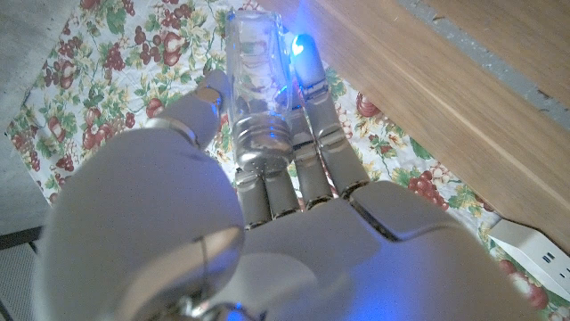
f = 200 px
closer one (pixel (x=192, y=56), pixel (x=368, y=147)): pixel (x=368, y=147)
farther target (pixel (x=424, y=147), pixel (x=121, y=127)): pixel (x=121, y=127)
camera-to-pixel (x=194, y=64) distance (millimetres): 556
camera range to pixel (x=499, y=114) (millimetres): 230
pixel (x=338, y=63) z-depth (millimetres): 436
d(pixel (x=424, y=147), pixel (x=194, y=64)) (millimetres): 608
